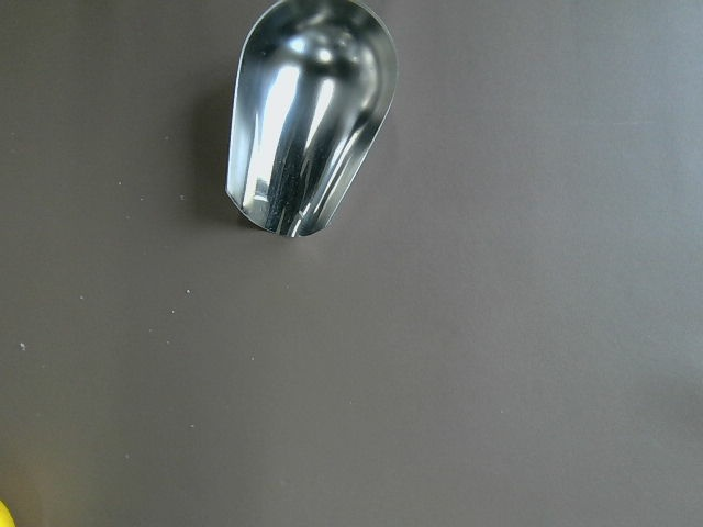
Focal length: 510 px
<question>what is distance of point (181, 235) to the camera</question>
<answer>34.1 cm.</answer>
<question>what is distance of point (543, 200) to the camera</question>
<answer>34.5 cm.</answer>
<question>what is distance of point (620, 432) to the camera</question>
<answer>33.0 cm.</answer>
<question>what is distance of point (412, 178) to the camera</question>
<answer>34.5 cm.</answer>
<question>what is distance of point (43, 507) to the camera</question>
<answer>32.4 cm.</answer>
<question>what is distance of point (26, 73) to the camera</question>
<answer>35.1 cm.</answer>
